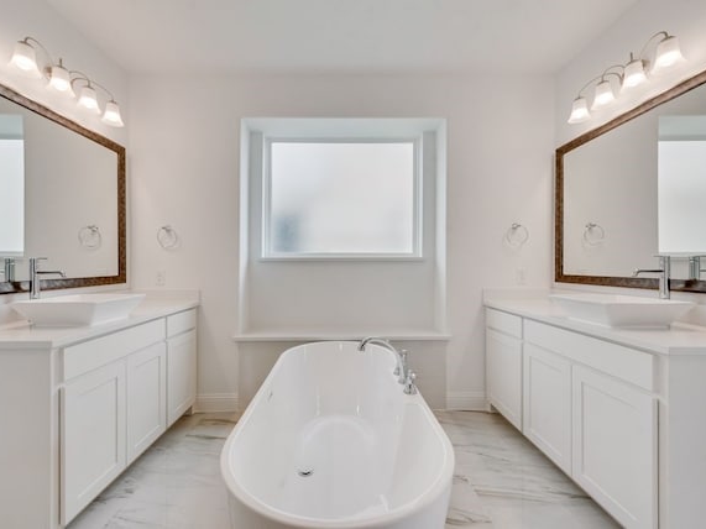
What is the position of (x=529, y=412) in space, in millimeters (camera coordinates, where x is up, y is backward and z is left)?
(-868, -2063, -1038)

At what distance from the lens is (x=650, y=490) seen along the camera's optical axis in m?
1.27

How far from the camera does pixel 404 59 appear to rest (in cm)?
242

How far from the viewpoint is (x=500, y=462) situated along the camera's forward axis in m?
1.97

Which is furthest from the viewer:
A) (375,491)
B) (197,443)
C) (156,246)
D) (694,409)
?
(156,246)

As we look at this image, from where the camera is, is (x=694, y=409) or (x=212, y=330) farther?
(x=212, y=330)

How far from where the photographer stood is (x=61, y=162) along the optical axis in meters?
1.98

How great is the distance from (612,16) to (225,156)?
2.61 m

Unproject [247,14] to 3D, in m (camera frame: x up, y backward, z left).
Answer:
(1.43, -1.96, 0.60)

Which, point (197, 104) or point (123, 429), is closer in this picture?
point (123, 429)

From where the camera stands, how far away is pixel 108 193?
7.76 feet

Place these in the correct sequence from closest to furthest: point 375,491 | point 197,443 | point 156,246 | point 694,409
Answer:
1. point 694,409
2. point 375,491
3. point 197,443
4. point 156,246

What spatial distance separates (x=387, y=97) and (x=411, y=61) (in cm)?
29

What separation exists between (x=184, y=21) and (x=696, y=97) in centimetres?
270

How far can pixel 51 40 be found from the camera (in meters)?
1.91

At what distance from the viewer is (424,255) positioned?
9.53 ft

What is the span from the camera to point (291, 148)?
2.95 meters

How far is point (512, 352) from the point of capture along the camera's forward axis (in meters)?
2.27

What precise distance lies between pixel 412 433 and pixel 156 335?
5.10 feet

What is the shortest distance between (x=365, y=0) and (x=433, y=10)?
0.39 meters

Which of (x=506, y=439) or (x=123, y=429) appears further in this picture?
(x=506, y=439)

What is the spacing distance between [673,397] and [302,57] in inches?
104

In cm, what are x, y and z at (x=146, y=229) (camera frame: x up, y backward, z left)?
(27, -257, 156)
